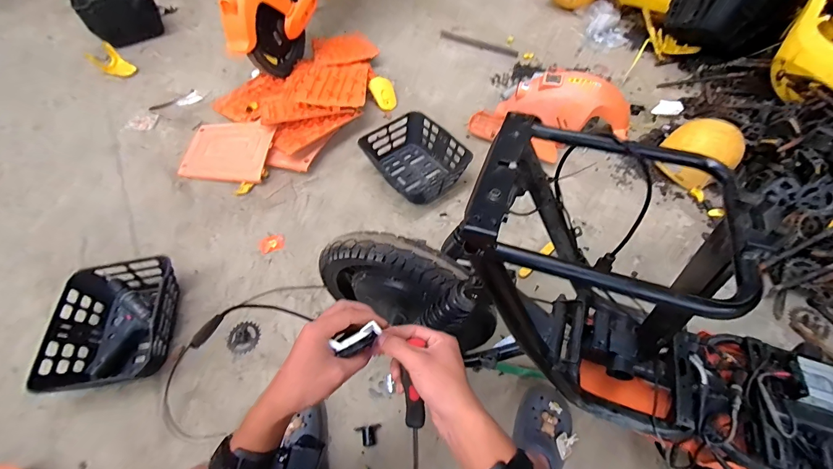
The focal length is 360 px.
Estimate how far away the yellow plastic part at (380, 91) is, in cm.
144.4
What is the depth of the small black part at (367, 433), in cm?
79.9
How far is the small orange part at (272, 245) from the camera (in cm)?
110.5
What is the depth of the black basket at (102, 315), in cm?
94.5
